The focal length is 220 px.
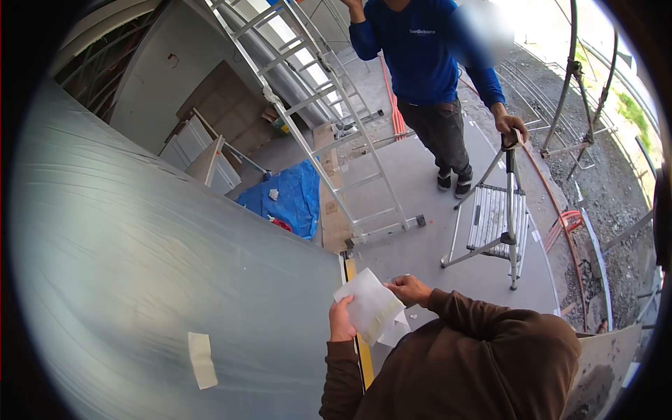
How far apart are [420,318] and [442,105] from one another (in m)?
1.23

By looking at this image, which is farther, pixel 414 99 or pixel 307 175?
pixel 307 175

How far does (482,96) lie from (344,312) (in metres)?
0.75

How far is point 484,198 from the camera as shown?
86.6 centimetres

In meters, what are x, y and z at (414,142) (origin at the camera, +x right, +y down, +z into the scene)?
(0.614, -0.637, 1.692)

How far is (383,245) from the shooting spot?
152.5cm

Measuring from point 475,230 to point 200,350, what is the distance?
1151 millimetres

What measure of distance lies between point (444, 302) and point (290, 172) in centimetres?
223.1

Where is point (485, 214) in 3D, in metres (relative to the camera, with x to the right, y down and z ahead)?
(0.661, -0.009, 0.839)

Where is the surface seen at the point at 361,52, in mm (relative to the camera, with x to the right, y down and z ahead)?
(78, -664, 681)

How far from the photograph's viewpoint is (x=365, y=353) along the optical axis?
1.28 m

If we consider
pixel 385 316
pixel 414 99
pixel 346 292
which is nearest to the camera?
pixel 385 316

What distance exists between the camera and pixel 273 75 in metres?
1.72

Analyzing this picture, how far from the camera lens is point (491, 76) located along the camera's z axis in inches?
17.32

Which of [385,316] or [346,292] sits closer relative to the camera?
[385,316]

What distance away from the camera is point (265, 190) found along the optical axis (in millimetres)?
2393

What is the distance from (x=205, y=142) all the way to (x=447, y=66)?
2.77m

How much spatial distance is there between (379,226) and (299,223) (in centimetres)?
78.1

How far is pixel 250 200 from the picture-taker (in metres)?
2.45

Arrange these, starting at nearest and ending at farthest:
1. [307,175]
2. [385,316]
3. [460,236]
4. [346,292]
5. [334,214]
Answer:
[385,316] < [346,292] < [460,236] < [334,214] < [307,175]

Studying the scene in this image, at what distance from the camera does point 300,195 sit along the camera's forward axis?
211.1cm

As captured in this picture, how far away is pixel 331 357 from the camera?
0.43m

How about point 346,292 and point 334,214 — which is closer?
point 346,292
